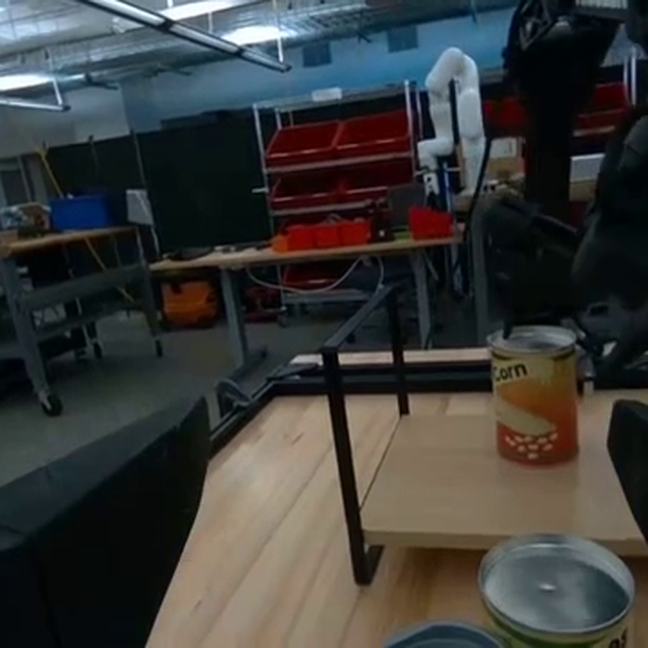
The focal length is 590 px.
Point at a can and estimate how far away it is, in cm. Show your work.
Position in the image: (557, 584)
Endpoints: (481, 591), (634, 591)
Size in pixels = 634 - 481 = 153 px
True size ≈ 6.6 cm
Depth = focal length × true size / size in pixels = 590 × 6.6 / 153 = 25.5 cm
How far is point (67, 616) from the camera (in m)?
0.062
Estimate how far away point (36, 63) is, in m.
4.723
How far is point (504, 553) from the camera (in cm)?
28.8
